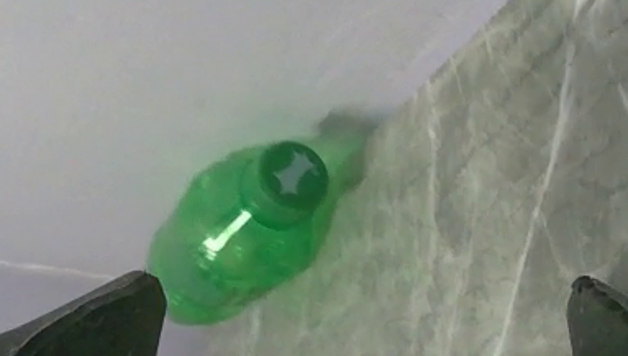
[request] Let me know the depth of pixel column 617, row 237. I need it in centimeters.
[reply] 14.4 cm
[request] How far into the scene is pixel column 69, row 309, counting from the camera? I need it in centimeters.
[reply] 12.1 cm
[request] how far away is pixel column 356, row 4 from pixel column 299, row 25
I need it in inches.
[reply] 0.9 in
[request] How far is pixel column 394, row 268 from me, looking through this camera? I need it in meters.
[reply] 0.245 m
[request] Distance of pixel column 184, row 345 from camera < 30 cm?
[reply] No
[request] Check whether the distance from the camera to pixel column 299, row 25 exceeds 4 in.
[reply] Yes
